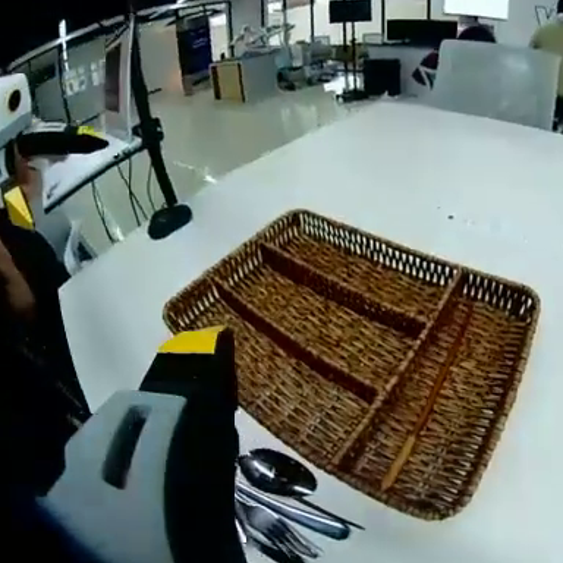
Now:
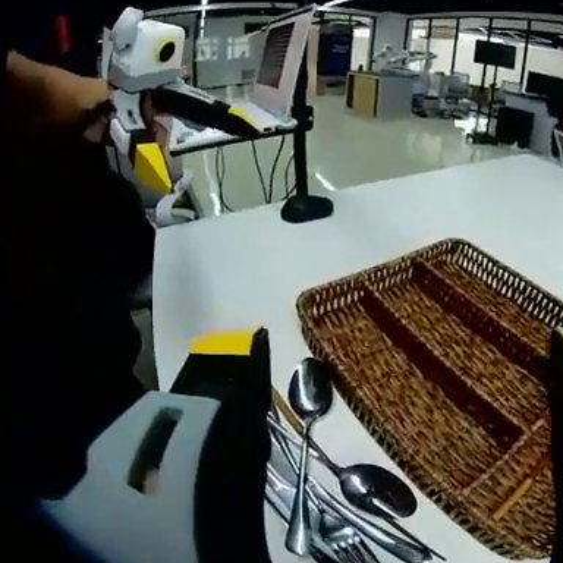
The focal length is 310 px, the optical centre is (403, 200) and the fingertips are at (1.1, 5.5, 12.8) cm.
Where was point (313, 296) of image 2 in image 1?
[176, 305]
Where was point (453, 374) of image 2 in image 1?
[300, 347]
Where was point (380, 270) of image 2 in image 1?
[227, 262]
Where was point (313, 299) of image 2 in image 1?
[177, 308]
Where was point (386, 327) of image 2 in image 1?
[245, 315]
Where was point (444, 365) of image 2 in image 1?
[291, 340]
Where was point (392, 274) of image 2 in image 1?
[241, 263]
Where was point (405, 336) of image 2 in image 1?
[258, 320]
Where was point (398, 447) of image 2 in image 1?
[279, 427]
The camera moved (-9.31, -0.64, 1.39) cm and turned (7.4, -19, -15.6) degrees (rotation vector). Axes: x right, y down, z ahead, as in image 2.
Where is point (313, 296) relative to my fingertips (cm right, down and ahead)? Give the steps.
Same point in image 1: (176, 305)
Lens distortion: too large to triangulate
Estimated depth ≈ 31.8 cm
Right of the camera ≈ -9.9 cm
Down from the camera ≈ 10.5 cm
Offset = (right, down, depth) - fingertips = (-9.9, 10.5, 31.8) - (1.1, 5.5, 12.8) = (-11.0, 5.0, 19.0) cm
Between the fingers? no
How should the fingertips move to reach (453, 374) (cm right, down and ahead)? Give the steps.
Same point in image 1: (300, 347)
Lens distortion: too large to triangulate
Estimated depth ≈ 24.6 cm
Right of the camera ≈ 4.6 cm
Down from the camera ≈ 15.7 cm
Offset = (right, down, depth) - fingertips = (4.6, 15.7, 24.6) - (1.1, 5.5, 12.8) = (3.5, 10.2, 11.8) cm
Between the fingers? no
